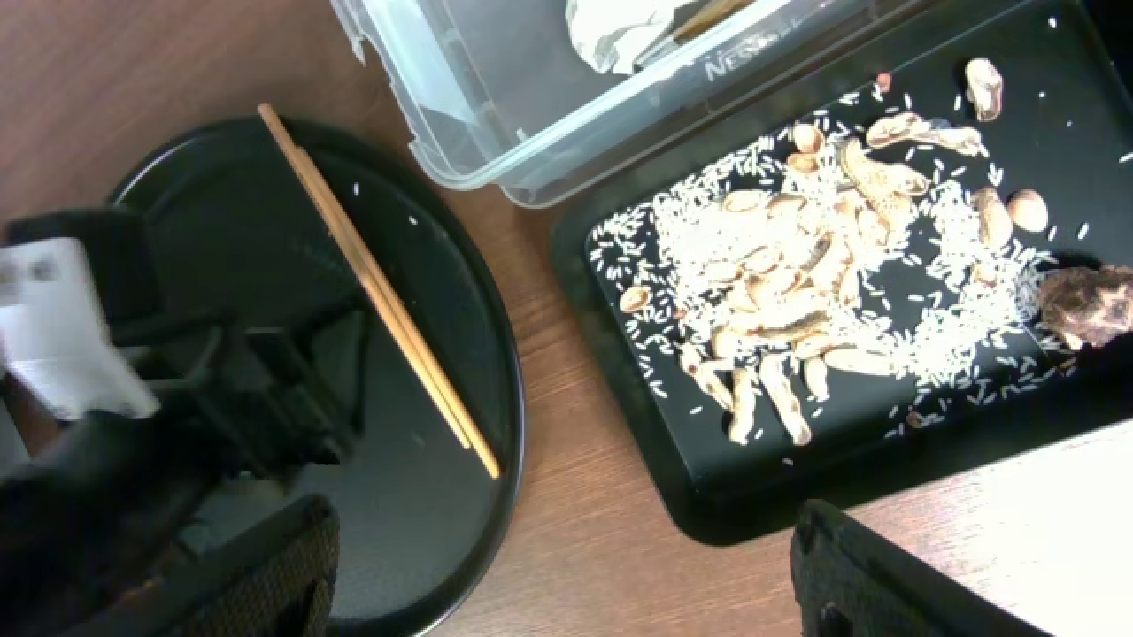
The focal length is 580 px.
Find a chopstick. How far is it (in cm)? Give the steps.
Position in the image: (372, 276)
Edge pixels: (265, 104), (494, 478)
Apparent size = sqrt((494 - 265)**2 + (478 - 104)**2) = 439 px
Actual size ~ 26.5 cm
Distance from the camera = focal length * actual size / apparent size = 580 * 26.5 / 439 = 35.0 cm
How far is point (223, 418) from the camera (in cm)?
22.3
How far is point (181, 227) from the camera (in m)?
0.403
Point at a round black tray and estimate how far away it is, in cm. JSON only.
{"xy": [250, 262], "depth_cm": 38.9}
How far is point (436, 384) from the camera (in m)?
0.350
